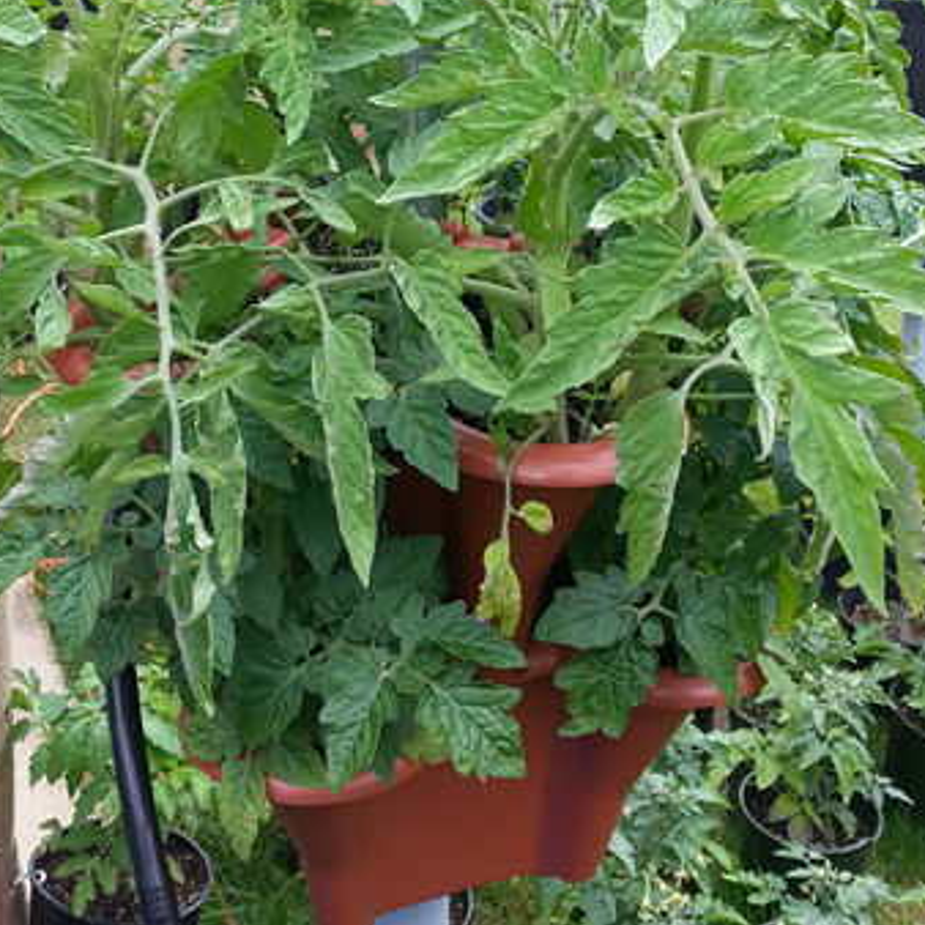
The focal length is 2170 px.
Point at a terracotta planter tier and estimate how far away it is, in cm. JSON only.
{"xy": [480, 816], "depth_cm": 135.0}
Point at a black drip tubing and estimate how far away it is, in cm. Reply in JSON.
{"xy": [146, 838], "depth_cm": 142.2}
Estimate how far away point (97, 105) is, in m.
1.263
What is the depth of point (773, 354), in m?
1.091
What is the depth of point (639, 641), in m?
1.262
